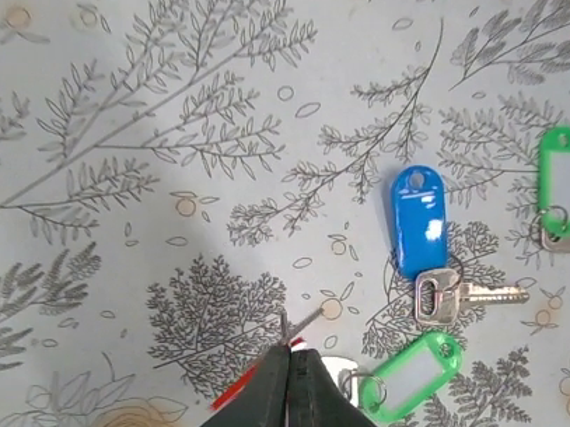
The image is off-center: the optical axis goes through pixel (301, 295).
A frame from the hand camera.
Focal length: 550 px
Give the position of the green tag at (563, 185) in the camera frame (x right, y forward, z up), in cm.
11.5, 23.7, 4.8

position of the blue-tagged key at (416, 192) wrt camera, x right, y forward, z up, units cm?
4.7, 22.1, 4.1

